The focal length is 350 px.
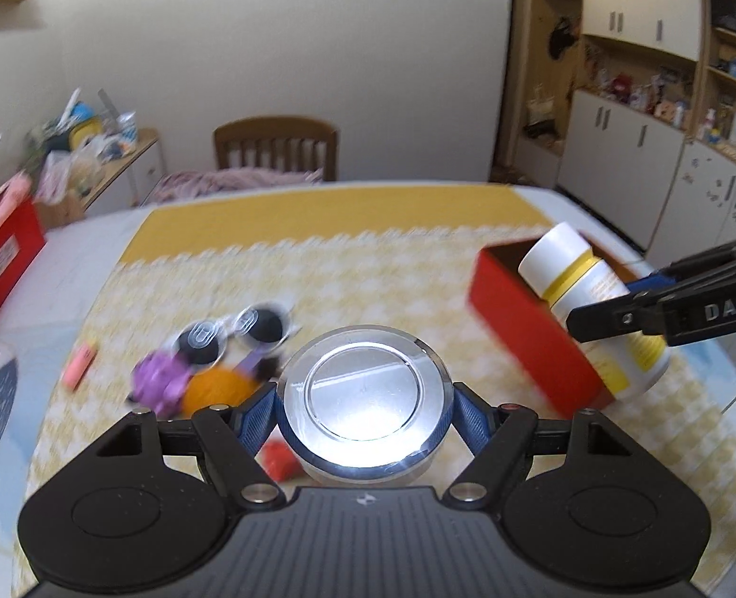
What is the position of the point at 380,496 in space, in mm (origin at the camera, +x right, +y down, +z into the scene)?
(2, 36, 58)

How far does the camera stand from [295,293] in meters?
0.372

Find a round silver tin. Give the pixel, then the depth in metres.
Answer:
(363, 391), 0.138 metres

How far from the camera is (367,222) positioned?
0.500m

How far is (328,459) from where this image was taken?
0.120m

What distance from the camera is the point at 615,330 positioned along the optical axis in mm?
139

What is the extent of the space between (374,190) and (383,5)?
86.5 centimetres

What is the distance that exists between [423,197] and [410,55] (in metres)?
0.832

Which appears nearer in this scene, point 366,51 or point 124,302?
point 124,302

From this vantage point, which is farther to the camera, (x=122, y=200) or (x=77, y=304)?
(x=122, y=200)

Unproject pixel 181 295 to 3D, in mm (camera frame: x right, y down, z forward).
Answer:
(-212, -5, 365)

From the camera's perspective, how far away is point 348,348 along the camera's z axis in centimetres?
15.2

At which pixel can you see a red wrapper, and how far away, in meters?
(278, 457), 0.218 meters

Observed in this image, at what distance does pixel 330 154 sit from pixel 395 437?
1011 millimetres

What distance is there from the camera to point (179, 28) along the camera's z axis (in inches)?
30.51

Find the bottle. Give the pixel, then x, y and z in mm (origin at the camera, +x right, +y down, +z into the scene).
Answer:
[574,268], at (116, -18, 174)

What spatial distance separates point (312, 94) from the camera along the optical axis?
3.480 ft

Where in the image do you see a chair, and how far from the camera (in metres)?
[276,147], 1.101 metres

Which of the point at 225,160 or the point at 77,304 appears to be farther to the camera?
the point at 225,160

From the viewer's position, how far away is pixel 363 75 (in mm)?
1051

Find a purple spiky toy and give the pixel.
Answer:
(160,381)

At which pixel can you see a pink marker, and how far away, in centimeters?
(80,365), 26.1 centimeters

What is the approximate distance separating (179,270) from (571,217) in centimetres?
65.8
